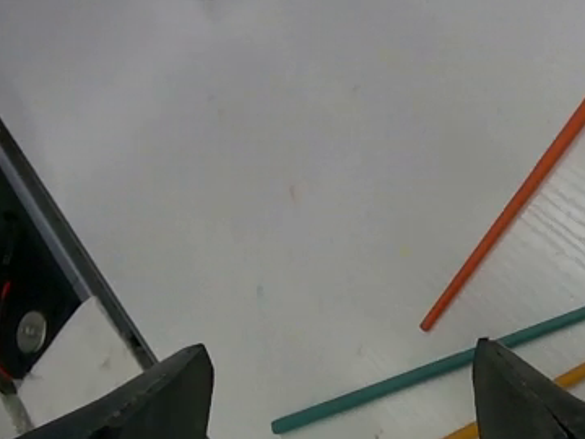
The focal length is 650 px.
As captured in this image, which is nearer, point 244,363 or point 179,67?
point 244,363

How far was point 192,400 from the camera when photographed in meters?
0.132

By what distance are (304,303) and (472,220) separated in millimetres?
95

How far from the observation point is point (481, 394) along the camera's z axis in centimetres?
13.6

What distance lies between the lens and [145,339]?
384 mm

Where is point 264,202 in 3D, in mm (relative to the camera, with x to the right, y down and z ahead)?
(-15, -9, 361)

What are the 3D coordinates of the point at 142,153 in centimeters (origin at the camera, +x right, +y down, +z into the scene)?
(-9.7, -4.2, 43.6)

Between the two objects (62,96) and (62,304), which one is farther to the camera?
(62,96)

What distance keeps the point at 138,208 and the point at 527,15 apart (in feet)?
0.842

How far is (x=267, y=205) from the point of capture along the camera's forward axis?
35.9cm

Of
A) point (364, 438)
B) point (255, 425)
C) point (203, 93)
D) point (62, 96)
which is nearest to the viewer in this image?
point (364, 438)

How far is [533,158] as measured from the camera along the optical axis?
276 mm

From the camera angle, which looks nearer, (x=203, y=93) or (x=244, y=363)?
(x=244, y=363)

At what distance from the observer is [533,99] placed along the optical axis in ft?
0.933

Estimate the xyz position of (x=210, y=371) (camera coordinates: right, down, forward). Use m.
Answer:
(-0.019, 0.035, 0.147)

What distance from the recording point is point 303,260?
33.4cm

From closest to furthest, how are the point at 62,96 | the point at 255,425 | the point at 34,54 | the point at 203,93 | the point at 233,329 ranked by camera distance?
the point at 255,425, the point at 233,329, the point at 203,93, the point at 62,96, the point at 34,54

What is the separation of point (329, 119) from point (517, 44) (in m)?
0.105

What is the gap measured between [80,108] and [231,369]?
251 millimetres

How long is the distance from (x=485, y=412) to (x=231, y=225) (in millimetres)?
254

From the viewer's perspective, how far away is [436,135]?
0.309m

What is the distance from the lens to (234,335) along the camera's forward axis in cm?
34.6

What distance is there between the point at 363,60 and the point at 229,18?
11.5cm
